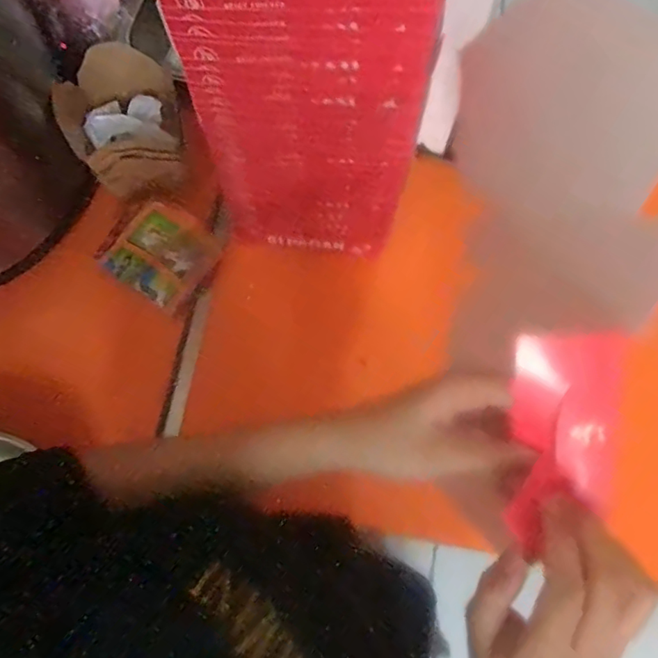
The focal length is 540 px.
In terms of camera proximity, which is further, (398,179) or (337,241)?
(337,241)

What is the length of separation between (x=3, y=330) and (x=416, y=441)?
54.2cm

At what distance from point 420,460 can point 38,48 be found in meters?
0.573

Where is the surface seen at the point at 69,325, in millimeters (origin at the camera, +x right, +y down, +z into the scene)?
(-306, -5, 637)

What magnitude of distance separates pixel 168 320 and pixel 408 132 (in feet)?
1.196

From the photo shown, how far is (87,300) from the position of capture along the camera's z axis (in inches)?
24.95

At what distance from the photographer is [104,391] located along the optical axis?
63.8 centimetres

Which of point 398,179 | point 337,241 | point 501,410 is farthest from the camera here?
point 337,241

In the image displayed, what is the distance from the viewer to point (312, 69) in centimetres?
37.7

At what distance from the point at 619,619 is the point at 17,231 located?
65.6 cm

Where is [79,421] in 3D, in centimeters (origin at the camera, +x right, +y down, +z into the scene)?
(-29.5, 10.9, 63.8)

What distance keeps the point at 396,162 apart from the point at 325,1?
16.0cm

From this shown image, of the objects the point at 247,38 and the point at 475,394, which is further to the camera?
the point at 247,38

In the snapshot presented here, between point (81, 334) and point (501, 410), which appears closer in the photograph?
point (501, 410)

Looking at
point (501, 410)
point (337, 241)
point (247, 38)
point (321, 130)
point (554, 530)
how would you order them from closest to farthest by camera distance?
point (554, 530)
point (501, 410)
point (247, 38)
point (321, 130)
point (337, 241)

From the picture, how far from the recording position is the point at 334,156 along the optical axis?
0.466 meters

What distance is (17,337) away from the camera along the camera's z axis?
628 millimetres

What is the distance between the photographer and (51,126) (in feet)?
1.877

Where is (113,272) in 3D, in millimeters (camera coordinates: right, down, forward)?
(-253, -67, 632)

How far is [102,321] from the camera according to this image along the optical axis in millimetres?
641

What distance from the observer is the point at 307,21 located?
34.2 cm

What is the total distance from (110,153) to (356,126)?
301mm

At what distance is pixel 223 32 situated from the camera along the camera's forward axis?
354mm
